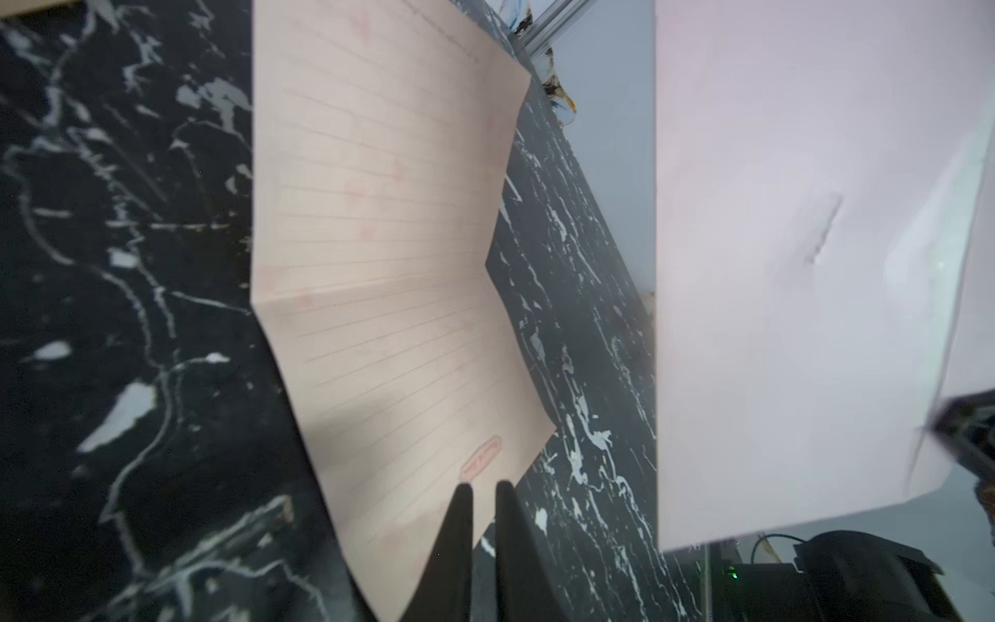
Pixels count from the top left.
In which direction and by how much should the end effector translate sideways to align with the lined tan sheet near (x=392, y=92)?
The lateral move that lines the hand up with the lined tan sheet near (x=392, y=92) is 32 mm to the left.

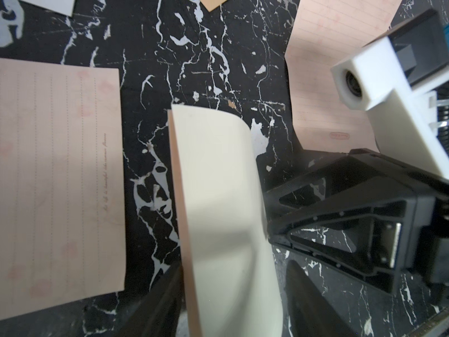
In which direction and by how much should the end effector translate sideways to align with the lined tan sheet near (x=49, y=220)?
The lateral move that lines the hand up with the lined tan sheet near (x=49, y=220) is 112 mm to the left.

